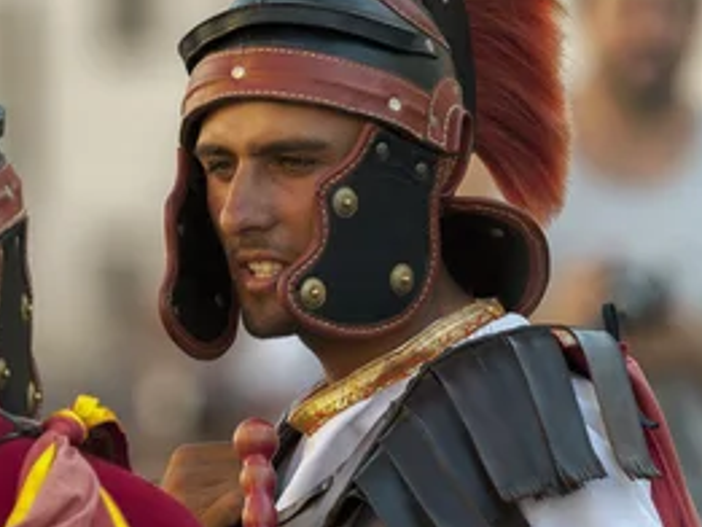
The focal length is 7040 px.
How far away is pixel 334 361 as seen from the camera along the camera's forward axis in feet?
29.8

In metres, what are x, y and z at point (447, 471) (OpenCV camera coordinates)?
(0.12, 0.25, 8.59)

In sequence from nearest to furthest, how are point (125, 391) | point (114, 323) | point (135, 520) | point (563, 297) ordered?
point (135, 520) < point (563, 297) < point (125, 391) < point (114, 323)

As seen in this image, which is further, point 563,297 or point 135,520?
point 563,297

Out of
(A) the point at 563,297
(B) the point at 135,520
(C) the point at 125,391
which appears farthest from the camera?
(C) the point at 125,391

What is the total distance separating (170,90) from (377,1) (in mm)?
49098

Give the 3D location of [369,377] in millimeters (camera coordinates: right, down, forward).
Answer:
(24, 146, 8975)

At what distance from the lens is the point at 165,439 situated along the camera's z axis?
30700 mm

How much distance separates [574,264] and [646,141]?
614 millimetres

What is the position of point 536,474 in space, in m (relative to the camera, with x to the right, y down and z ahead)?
(0.22, 0.25, 8.50)

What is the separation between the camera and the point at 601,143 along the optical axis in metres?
14.9

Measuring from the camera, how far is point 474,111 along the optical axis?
30.8 ft

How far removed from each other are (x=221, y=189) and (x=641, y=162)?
5955 mm

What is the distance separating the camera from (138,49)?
58621 millimetres

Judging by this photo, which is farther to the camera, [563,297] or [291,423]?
[563,297]

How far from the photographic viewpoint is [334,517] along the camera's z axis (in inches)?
342

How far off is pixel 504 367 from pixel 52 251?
47554mm

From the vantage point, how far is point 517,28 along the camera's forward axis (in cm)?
939

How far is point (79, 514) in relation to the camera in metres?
7.98

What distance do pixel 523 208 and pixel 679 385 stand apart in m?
4.67

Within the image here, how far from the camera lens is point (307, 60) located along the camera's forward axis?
877 cm

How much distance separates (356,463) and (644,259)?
19.1 ft

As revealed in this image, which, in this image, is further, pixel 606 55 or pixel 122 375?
pixel 122 375
